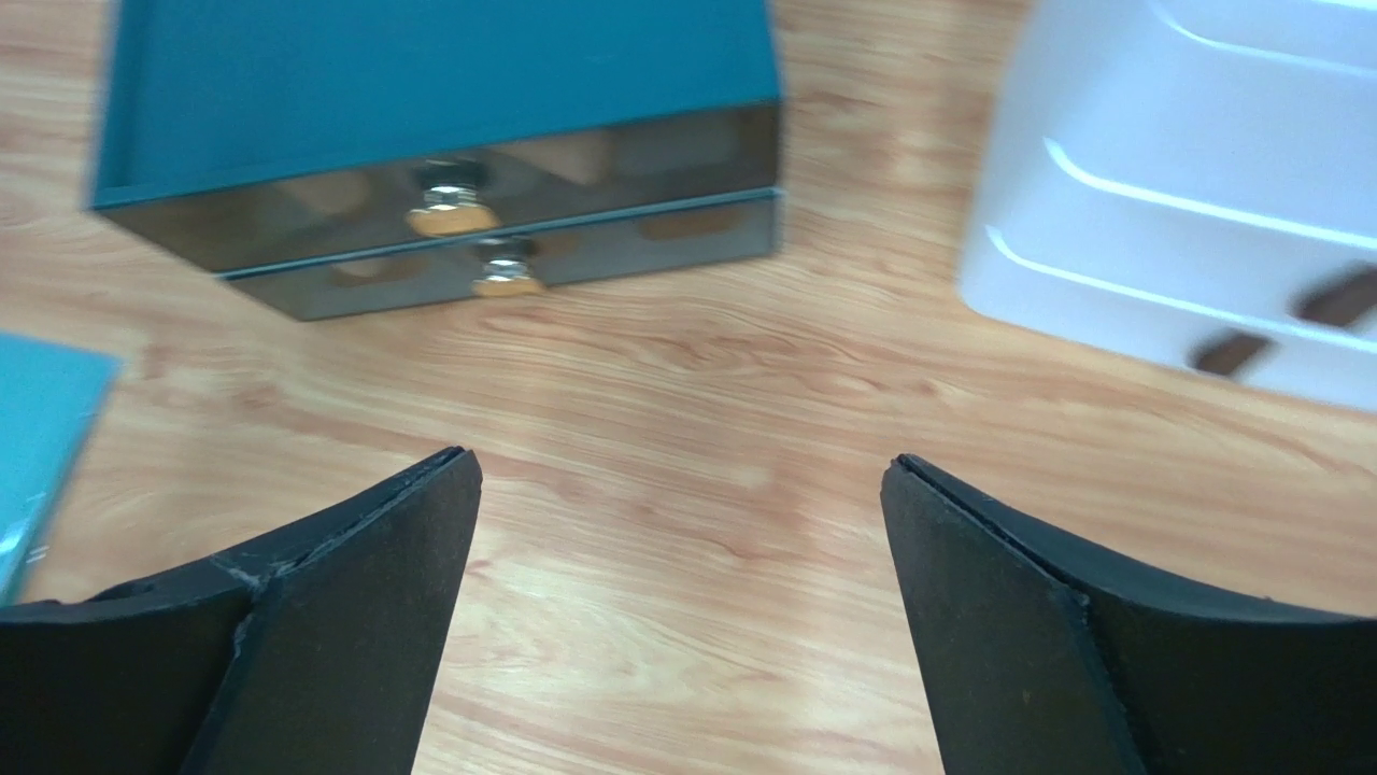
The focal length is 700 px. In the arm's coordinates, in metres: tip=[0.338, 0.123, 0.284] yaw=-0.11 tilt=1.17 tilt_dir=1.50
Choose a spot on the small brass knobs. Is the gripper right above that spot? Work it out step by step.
Small brass knobs: pixel (453, 210)
Going straight down, the gripper lands at: (726, 544)
Offset right in the picture: about -0.123 m
Offset up in the picture: about 0.151 m
Picture right, in the arm's axes = (cos(yaw), sin(yaw)) = (cos(-0.11), sin(-0.11)) = (0.994, -0.110)
Picture up, in the arm's axes = (-sin(yaw), cos(yaw)) = (0.110, 0.994)
Move = offset right * picture right + offset up * picture up = -0.123 * (0.994, -0.110) + 0.151 * (0.110, 0.994) = (-0.106, 0.164) m
New position = tip + move = (0.338, 0.123) + (-0.106, 0.164) = (0.232, 0.287) m
Distance to move = sqrt((-0.106)^2 + 0.164^2) = 0.195 m
Lined up (within 0.02 m)? 0.195 >= 0.02, so no
